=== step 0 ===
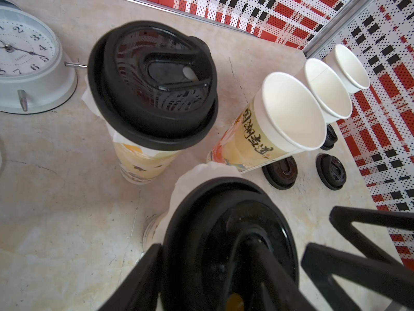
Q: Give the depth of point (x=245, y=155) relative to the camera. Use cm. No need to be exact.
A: 22 cm.
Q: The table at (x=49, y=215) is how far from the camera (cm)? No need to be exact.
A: 20 cm.
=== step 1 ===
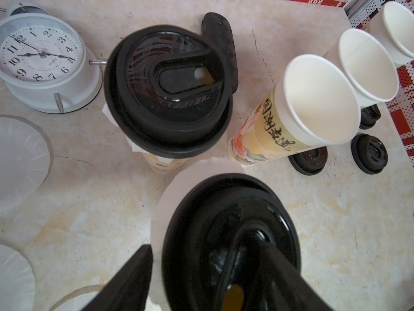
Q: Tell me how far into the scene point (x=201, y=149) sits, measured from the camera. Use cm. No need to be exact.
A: 12 cm.
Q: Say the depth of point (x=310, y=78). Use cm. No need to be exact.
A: 19 cm.
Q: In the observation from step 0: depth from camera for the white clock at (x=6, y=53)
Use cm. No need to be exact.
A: 20 cm.
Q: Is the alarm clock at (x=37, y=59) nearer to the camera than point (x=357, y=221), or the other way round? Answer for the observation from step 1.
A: The alarm clock at (x=37, y=59).
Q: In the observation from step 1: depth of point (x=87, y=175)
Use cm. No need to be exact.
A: 24 cm.
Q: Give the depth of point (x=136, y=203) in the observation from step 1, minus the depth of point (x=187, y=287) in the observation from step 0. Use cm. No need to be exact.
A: 18 cm.
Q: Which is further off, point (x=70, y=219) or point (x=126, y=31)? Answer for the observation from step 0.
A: Point (x=70, y=219).
